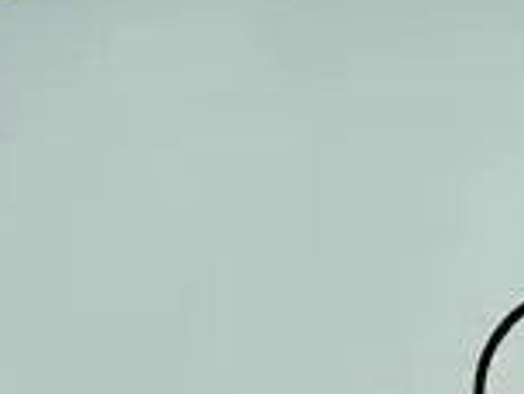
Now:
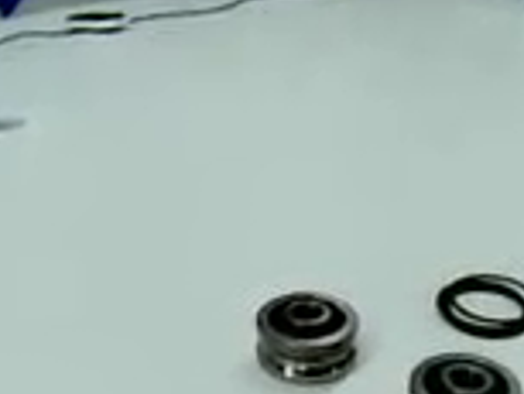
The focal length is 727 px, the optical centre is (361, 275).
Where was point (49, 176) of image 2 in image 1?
out of view
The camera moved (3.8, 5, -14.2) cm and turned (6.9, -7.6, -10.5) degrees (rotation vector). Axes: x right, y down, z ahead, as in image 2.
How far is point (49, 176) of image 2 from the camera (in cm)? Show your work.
In image 1: out of view, so can't triangulate
Depth: about 46.0 cm
